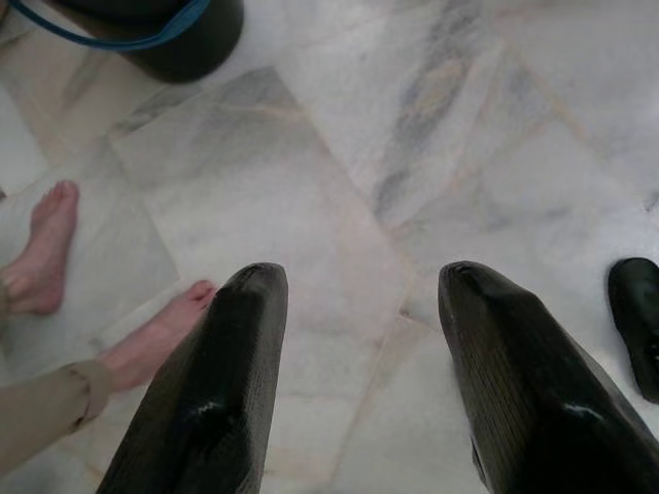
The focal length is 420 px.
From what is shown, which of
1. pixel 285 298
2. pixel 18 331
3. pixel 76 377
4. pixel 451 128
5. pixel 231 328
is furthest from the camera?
pixel 18 331

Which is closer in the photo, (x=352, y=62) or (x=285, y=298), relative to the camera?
(x=285, y=298)

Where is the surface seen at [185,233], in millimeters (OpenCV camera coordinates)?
(-257, -26, 728)

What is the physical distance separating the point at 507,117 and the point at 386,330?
0.38 m

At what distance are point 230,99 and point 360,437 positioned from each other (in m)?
0.60

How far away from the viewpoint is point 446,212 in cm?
64.4

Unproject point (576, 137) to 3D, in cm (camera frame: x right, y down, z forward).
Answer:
(36.1, -16.6, 62.3)

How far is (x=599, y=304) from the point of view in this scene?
1.958 ft

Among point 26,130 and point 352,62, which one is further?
point 26,130

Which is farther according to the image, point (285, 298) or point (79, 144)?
point (79, 144)

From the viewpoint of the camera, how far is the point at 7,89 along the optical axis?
0.86m

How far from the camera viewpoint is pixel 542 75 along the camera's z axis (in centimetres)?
64.1

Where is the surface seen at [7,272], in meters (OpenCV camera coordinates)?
(-0.541, 0.039, 0.693)

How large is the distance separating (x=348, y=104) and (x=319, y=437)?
534 millimetres

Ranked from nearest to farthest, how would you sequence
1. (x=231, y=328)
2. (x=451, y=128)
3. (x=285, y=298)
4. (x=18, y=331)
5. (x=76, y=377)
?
(x=231, y=328) < (x=285, y=298) < (x=76, y=377) < (x=451, y=128) < (x=18, y=331)

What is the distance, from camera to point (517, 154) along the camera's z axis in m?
0.63

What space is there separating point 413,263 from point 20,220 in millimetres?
756

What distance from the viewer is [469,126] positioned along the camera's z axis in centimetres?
65.2

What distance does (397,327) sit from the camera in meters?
0.64

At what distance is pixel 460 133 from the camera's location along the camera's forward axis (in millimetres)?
653

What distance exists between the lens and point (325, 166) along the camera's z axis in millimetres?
687

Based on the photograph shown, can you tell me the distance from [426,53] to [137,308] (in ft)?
2.15

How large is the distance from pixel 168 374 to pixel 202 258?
684 millimetres
